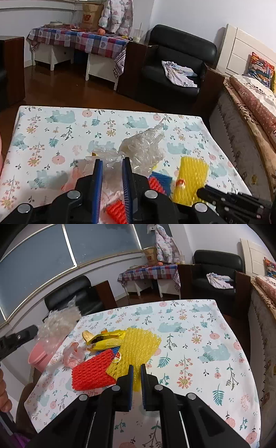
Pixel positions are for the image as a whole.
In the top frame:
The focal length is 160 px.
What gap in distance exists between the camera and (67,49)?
6.269 feet

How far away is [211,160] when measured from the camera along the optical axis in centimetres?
36.4

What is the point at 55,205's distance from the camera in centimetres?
5.9

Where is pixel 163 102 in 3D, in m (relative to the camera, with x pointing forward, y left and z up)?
(1.490, -0.237, 0.084)

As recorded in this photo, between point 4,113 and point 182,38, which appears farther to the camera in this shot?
point 182,38

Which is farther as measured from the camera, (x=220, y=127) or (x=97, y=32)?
(x=97, y=32)

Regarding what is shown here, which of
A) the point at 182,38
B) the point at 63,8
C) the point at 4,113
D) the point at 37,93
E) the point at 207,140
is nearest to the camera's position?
the point at 207,140

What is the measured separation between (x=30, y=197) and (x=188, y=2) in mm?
2239

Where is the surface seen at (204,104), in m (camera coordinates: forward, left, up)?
(1.385, -0.601, 0.068)

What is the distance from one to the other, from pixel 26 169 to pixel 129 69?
1.359m

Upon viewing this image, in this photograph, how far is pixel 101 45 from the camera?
147.8cm

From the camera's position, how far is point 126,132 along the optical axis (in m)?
0.368

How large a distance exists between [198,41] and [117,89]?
1.107 metres

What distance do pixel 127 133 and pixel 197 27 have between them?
1.927m

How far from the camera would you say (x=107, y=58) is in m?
1.564

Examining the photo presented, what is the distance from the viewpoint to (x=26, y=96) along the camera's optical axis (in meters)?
1.193

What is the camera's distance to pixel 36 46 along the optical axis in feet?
5.507
